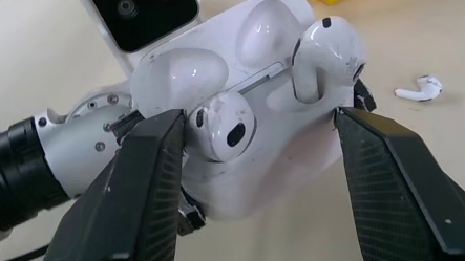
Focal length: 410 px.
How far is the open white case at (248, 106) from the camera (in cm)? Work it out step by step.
True span ≈ 5.7 cm
Endpoints: (204, 22), (292, 189)
Span in the image = √((292 − 204)² + (189 − 22)²) = 189 px
Depth = focal length × true span / span in the image = 410 × 5.7 / 189 = 12.4 cm
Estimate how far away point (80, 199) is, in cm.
6.7
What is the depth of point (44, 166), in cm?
19.7
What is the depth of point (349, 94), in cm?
11.4
